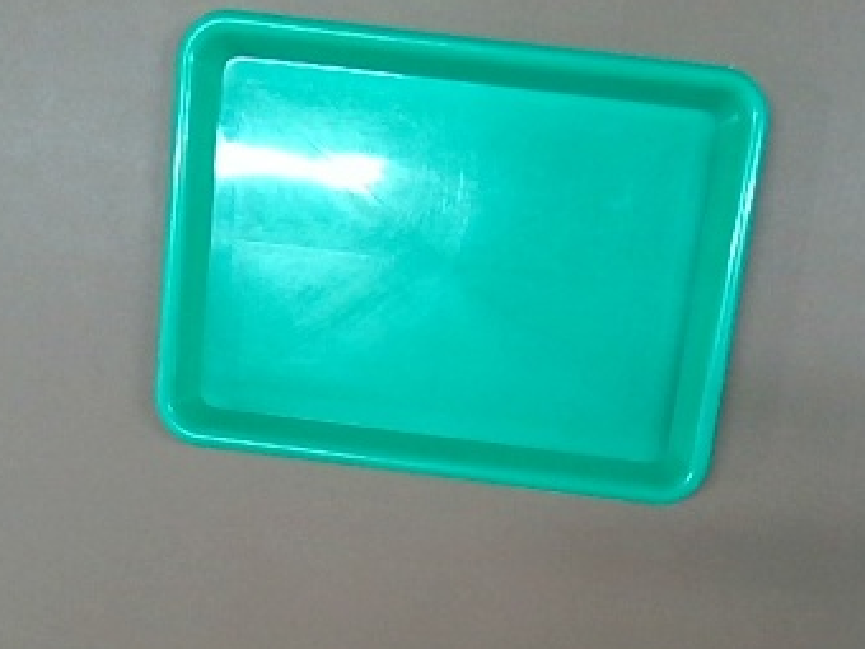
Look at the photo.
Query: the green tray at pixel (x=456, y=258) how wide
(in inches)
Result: The breadth of the green tray at pixel (x=456, y=258) is about 13.1 inches.
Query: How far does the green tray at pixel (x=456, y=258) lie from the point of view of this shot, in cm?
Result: The distance from the camera to the green tray at pixel (x=456, y=258) is 59.9 centimetres.
